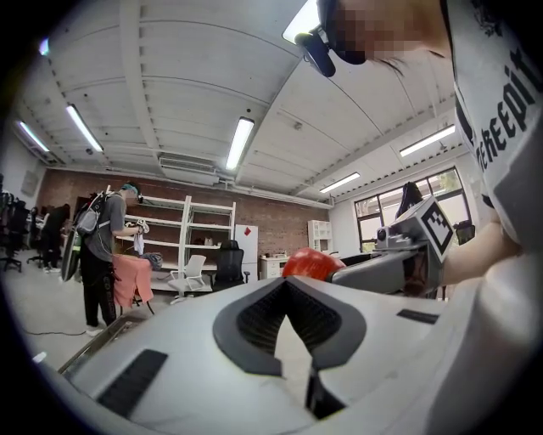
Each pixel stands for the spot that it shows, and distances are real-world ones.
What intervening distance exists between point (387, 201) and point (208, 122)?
4947 millimetres

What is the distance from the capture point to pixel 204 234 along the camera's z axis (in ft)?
8.643

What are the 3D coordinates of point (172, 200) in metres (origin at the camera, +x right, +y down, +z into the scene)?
(-2.100, -0.264, 2.087)

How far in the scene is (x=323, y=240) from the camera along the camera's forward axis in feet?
14.676

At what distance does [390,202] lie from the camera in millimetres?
3217

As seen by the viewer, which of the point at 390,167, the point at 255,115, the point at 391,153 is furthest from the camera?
the point at 390,167

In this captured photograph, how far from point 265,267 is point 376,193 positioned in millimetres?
4053

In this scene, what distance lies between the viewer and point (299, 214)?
14.101 feet

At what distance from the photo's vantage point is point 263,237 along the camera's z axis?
3498 millimetres

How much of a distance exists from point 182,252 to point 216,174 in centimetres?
183.7

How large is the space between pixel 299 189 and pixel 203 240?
2.954m

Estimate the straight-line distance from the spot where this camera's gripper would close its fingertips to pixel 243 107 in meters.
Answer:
2.053

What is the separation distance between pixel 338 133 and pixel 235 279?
301.5cm

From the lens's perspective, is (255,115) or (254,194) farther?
(254,194)

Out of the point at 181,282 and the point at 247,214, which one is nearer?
the point at 181,282

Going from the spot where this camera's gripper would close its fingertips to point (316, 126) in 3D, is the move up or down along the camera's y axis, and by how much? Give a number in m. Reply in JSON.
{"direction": "up", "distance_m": 1.438}

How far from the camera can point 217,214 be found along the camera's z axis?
9.680 feet

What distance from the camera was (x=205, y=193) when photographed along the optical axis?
2983mm

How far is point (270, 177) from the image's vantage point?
330.4 cm

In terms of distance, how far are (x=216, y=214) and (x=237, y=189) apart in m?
0.844

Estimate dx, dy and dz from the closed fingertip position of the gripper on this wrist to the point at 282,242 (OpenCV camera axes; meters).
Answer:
(0.088, 0.793, 3.637)

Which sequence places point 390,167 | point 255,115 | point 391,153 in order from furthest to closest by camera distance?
point 390,167
point 391,153
point 255,115

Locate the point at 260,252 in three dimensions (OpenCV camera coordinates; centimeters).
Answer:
(-51.0, 104.4, 334.6)

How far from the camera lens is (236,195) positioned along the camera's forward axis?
337.6 cm

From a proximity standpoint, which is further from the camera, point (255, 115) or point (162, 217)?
point (162, 217)

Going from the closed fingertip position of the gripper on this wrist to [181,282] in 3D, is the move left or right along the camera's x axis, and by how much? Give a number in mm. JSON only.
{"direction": "left", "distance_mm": 1527}

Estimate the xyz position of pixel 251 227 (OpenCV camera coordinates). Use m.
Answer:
(-0.617, 0.294, 2.830)
